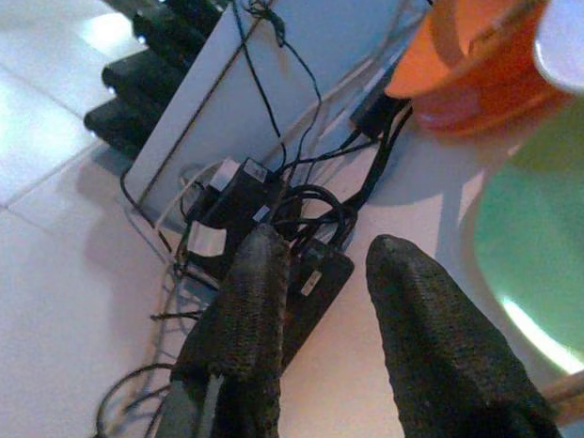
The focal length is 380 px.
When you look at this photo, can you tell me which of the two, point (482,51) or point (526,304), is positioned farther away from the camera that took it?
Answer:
point (482,51)
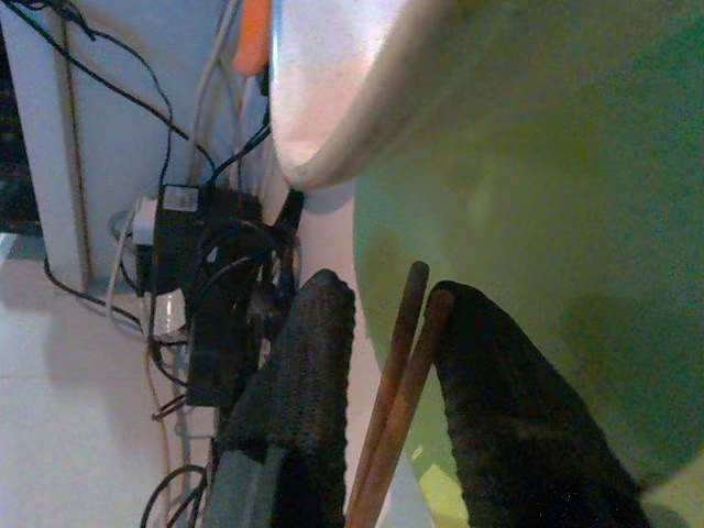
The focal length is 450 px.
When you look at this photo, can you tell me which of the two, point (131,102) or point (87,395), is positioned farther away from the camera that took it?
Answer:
point (87,395)
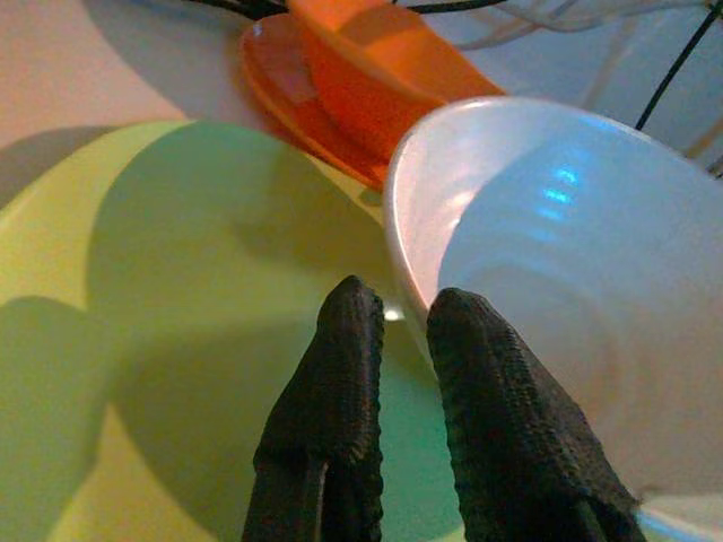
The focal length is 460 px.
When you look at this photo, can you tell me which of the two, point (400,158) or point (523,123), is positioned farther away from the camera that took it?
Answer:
point (523,123)
